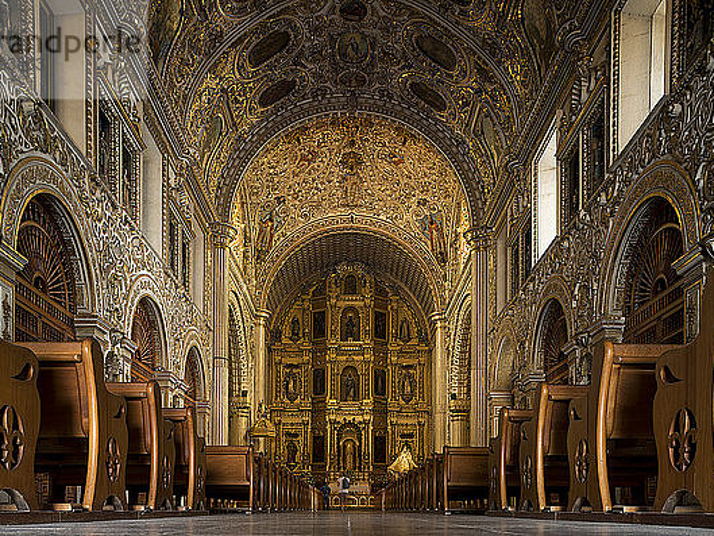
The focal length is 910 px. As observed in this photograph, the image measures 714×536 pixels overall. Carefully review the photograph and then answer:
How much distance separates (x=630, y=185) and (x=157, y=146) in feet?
27.6

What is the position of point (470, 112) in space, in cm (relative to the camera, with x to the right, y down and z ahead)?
(251, -344, 2021)

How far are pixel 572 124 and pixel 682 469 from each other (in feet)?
33.0

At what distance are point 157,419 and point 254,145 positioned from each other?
15066 millimetres

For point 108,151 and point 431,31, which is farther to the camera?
point 431,31

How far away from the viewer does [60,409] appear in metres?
5.38

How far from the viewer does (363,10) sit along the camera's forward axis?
18.3 metres

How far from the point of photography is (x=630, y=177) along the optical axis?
412 inches

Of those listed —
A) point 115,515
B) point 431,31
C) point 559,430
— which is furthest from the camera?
point 431,31

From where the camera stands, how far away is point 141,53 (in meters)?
14.0

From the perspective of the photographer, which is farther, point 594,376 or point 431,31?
point 431,31

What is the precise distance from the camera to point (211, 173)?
2066 cm

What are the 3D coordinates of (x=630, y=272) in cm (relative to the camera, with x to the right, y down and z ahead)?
(332, 5, 1107)

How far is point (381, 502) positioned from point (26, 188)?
25.3 m

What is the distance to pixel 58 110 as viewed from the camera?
1097 centimetres

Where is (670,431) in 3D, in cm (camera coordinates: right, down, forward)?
(148, 77, 431)

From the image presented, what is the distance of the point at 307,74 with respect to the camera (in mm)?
20695

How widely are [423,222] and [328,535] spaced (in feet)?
89.1

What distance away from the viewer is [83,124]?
446 inches

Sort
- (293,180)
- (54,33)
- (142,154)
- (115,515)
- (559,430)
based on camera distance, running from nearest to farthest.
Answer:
(115,515)
(559,430)
(54,33)
(142,154)
(293,180)

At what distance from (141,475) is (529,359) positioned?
33.0 feet

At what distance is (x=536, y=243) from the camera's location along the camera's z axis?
51.9 ft

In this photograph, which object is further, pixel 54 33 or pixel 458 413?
pixel 458 413
